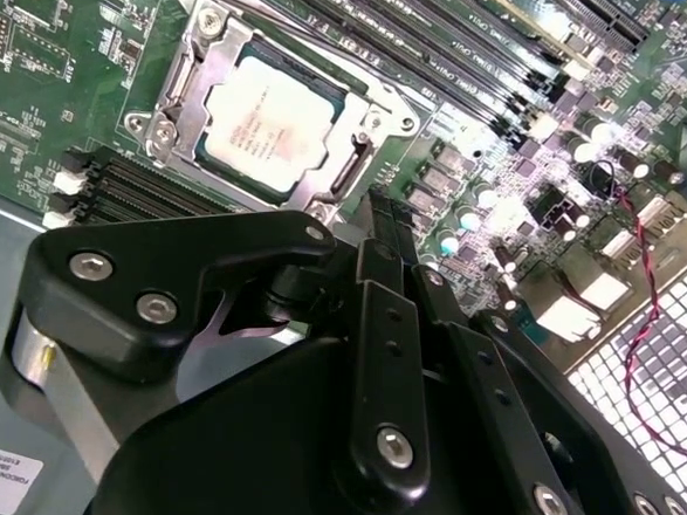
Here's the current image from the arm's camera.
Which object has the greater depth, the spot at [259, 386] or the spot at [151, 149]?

The spot at [151, 149].

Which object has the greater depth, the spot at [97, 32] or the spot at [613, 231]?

The spot at [613, 231].

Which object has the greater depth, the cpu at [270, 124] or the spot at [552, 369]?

The cpu at [270, 124].

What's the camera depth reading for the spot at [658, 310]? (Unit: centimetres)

18.0 centimetres.

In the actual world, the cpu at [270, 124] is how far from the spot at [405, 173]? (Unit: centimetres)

5.9 centimetres.

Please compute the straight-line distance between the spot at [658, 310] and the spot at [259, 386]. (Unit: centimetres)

17.5 centimetres.

